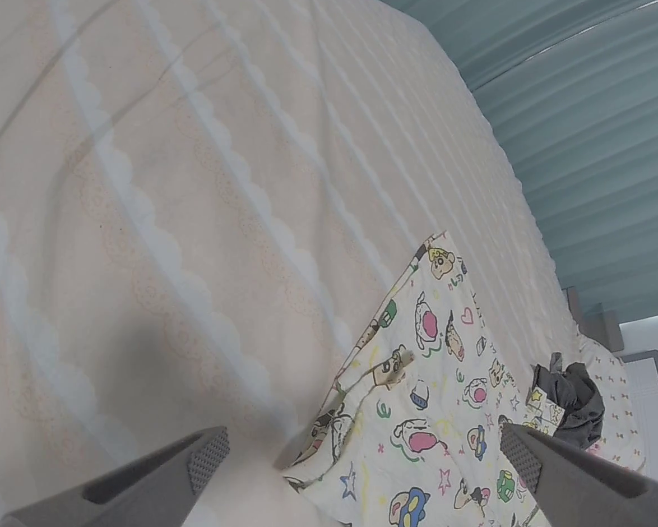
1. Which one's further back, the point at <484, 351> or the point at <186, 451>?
The point at <484, 351> is the more distant one.
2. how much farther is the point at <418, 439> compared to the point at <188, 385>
My estimate is 7.5 cm.
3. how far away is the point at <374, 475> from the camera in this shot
Its depth is about 16.8 cm.
